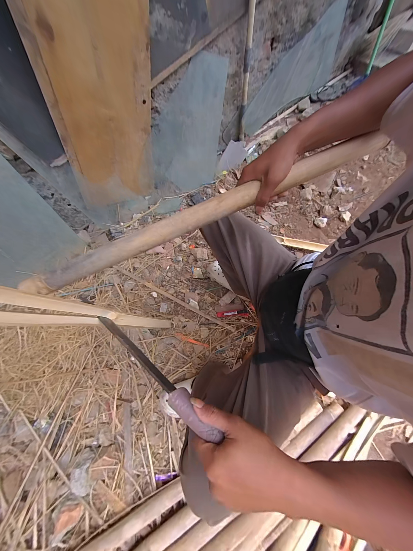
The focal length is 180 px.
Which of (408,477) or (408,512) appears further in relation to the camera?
(408,477)

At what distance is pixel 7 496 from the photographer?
23.42 inches

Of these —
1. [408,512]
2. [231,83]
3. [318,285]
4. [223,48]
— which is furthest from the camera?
[231,83]

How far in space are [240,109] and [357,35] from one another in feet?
3.495

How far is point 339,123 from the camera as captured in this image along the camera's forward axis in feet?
0.933

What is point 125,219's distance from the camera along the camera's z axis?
1.053m

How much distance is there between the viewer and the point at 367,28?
4.037ft

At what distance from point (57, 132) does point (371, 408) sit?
1.277m

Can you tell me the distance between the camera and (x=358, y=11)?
1.112 metres

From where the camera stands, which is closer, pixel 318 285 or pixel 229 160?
pixel 318 285

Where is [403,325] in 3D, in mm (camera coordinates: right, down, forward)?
(203, 52, 182)

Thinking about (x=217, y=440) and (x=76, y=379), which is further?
(x=76, y=379)

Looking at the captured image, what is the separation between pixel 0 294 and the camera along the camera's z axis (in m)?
0.195

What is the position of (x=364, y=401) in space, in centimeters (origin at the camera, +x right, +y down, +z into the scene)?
(30.5, 24.2, 33.9)

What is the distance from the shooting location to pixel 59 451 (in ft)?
2.079

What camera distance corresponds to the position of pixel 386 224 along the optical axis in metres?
0.232

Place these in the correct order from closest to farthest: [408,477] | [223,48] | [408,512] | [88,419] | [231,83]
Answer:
[408,512], [408,477], [88,419], [223,48], [231,83]

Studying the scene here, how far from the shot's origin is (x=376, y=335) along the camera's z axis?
21.7cm

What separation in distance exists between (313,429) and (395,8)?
97.02 inches

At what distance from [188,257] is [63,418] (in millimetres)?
834

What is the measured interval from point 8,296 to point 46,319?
0.235 feet

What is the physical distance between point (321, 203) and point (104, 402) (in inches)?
56.28

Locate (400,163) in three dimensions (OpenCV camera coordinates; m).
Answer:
(1.178, -0.678, 1.068)
